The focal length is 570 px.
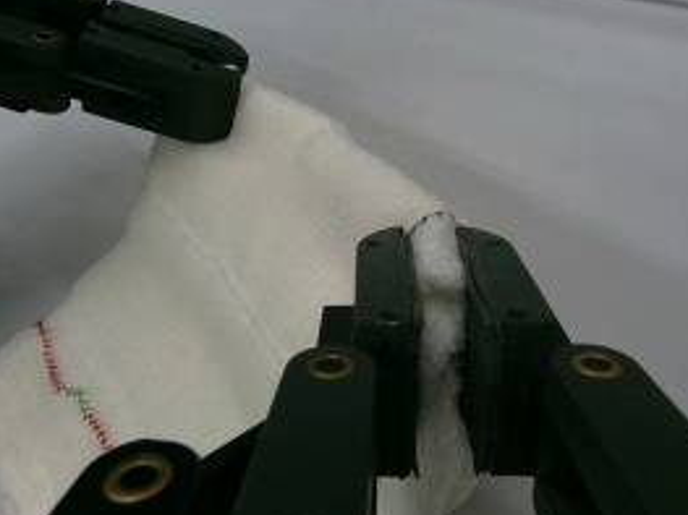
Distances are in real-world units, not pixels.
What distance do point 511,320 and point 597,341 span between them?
0.077 m

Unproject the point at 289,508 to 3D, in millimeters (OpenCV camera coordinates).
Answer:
(-5, 21, 49)

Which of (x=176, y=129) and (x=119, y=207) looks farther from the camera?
(x=119, y=207)

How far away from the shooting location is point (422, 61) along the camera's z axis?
0.215 meters

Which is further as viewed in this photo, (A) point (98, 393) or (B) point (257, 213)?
(A) point (98, 393)

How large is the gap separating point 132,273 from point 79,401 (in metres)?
0.041

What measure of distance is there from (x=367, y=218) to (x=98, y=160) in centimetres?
19.4

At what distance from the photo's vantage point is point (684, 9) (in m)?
0.180

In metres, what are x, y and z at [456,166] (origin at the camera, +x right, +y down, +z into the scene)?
(0.037, -0.030, 0.182)

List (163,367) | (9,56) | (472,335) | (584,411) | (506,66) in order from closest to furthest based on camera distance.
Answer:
(584,411) → (472,335) → (9,56) → (163,367) → (506,66)

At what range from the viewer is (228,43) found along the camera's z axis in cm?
16.1

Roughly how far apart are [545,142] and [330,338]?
122mm

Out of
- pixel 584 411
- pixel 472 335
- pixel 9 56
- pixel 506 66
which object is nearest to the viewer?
pixel 584 411

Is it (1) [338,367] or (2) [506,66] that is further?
(2) [506,66]

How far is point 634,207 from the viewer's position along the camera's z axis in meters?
0.151

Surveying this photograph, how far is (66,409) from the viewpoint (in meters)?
0.177

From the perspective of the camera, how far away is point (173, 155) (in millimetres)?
177

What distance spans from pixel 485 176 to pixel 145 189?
0.109 m

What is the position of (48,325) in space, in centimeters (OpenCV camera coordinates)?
(-9.9, 2.3, 19.8)

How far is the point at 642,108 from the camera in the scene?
0.167 m

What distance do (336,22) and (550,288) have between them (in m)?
0.162

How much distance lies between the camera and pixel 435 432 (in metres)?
0.088

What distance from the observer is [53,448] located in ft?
0.567
